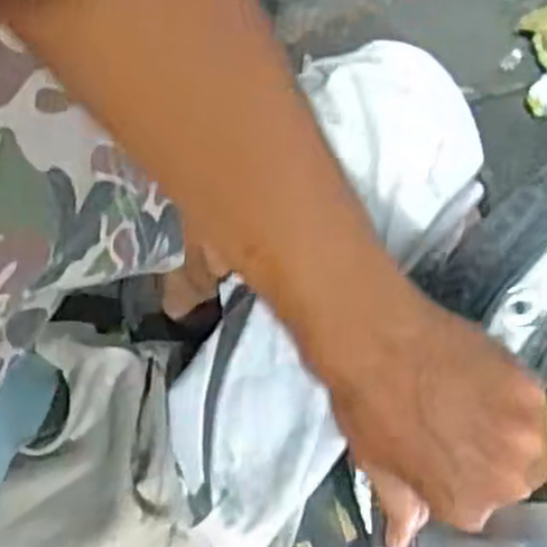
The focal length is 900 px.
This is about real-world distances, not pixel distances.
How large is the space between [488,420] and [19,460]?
0.337 metres

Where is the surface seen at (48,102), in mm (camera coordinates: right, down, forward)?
(-79, -61, 321)

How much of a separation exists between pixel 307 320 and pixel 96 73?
0.142 metres

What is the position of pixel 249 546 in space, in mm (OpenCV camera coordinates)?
(-14, 161, 537)

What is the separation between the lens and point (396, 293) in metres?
0.347

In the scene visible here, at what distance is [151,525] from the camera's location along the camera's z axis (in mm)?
548

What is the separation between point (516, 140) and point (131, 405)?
1.152 feet

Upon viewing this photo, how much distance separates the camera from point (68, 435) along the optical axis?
23.89 inches

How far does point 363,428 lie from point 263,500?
6.96 inches

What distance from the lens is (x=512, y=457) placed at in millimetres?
374

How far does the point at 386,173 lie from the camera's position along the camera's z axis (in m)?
0.581

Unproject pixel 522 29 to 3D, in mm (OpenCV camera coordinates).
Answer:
(186, -182, 655)

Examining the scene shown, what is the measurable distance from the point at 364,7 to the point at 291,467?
1.217ft

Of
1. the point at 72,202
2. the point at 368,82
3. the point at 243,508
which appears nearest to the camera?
the point at 72,202

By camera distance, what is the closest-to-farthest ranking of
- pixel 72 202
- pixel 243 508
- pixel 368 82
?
pixel 72 202 → pixel 243 508 → pixel 368 82

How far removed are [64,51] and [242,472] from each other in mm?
344

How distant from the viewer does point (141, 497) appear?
0.558 m

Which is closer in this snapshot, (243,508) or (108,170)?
(108,170)

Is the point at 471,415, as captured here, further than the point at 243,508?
No

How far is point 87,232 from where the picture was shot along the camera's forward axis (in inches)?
14.45

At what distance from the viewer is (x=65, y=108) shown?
328 millimetres

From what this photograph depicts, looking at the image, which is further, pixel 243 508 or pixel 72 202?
pixel 243 508

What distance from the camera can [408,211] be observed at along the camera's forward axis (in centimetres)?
57.7
